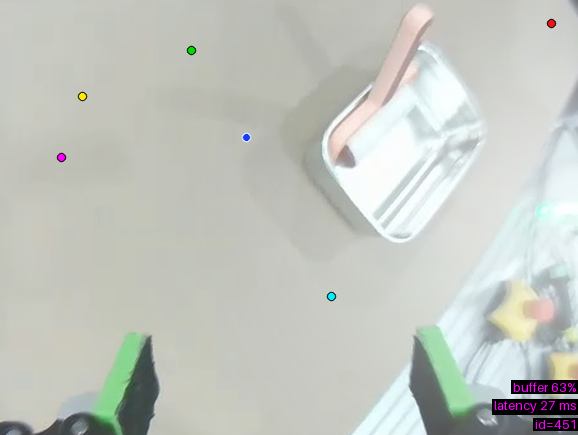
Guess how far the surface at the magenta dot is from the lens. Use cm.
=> About 34.0 centimetres from the camera.
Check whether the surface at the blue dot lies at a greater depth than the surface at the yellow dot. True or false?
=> true
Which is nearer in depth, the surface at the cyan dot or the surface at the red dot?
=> The surface at the cyan dot is in front.
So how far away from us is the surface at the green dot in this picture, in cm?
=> Roughly 38.9 centimetres from the viewpoint.
